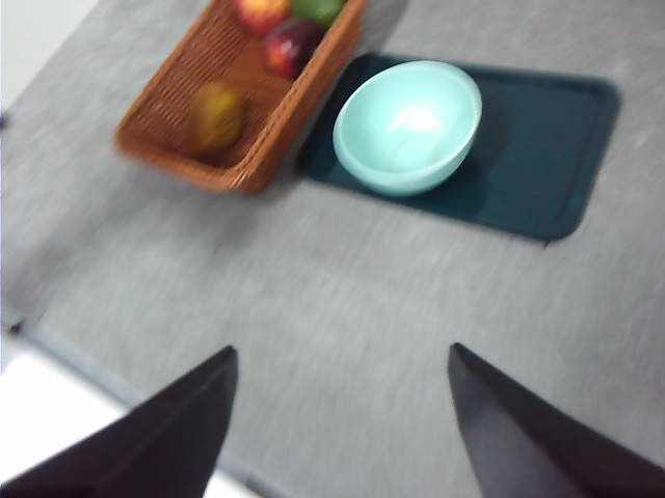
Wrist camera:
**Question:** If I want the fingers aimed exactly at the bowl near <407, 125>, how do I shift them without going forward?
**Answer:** 2.5 in to the right, then 0.8 in up.

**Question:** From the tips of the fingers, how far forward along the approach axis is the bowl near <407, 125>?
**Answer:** ~13.9 in.

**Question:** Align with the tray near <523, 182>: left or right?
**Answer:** Right.

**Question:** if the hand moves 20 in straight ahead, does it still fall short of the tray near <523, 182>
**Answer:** No.

